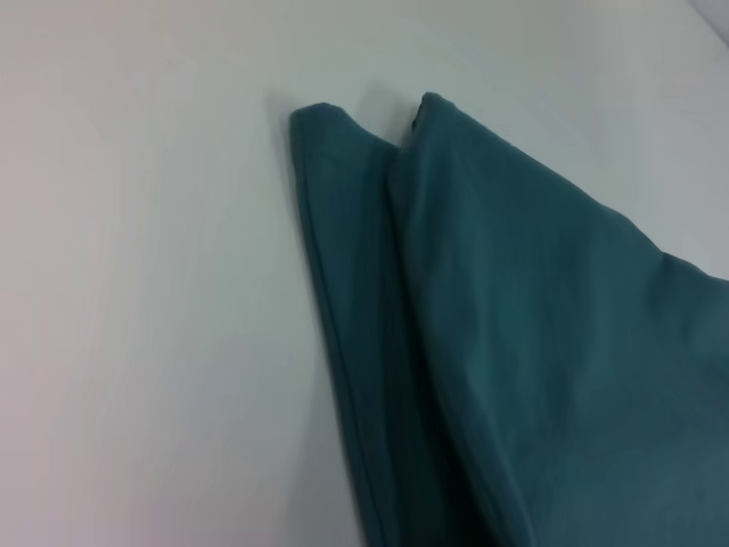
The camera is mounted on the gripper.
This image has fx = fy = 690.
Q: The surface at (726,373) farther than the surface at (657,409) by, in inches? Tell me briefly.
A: From the viewpoint, the surface at (726,373) is farther than the surface at (657,409) by approximately 3.6in.
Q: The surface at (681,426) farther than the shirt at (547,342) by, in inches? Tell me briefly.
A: From the viewpoint, the surface at (681,426) is farther than the shirt at (547,342) by approximately 2.2in.
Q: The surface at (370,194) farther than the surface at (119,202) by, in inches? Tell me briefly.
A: From the viewpoint, the surface at (370,194) is farther than the surface at (119,202) by approximately 3.4in.
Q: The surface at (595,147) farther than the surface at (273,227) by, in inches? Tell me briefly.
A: From the viewpoint, the surface at (595,147) is farther than the surface at (273,227) by approximately 10.1in.
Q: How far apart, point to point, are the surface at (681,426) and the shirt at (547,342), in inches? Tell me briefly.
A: The segment joining the surface at (681,426) and the shirt at (547,342) has a length of 4.6in.
